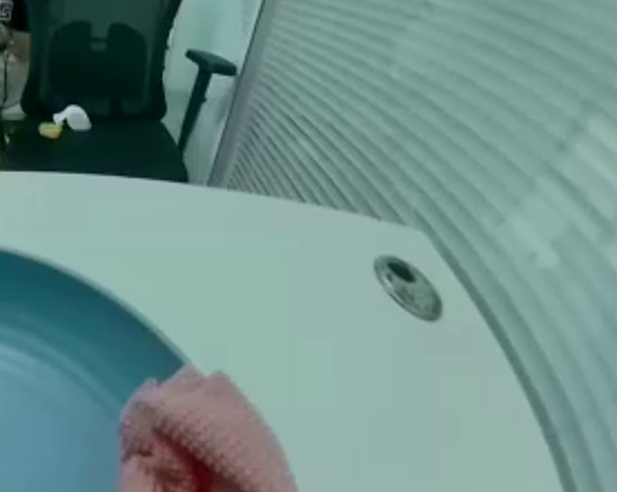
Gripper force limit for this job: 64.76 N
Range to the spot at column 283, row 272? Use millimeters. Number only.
222
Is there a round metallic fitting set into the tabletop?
Yes, there is one.
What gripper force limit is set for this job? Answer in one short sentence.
The gripper force limit is 64.76 N.
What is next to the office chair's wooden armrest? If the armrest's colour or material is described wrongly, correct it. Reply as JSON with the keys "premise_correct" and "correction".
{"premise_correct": false, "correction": "The visible armrest is black and does not look wooden; the slatted blinds are to its right."}
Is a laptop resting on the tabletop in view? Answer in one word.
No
